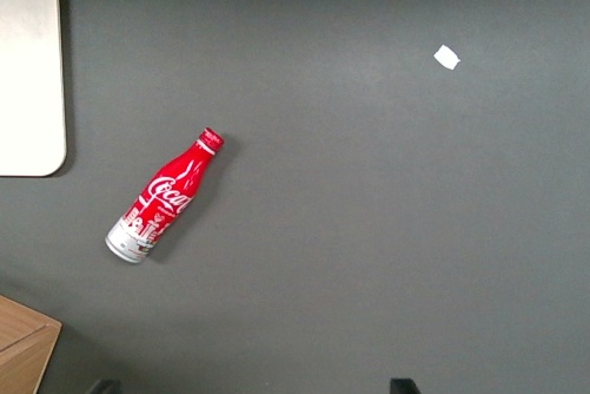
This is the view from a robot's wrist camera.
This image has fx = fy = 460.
Is the coke bottle at (171, 190) too wide for fingers limited to a 2.4 centimeters opening?
a. No
b. Yes
Answer:
b
Right or left? Which way must the coke bottle at (171, 190) be moved for it to appear horizontally centred in the photo?
a. right
b. left
Answer:
a
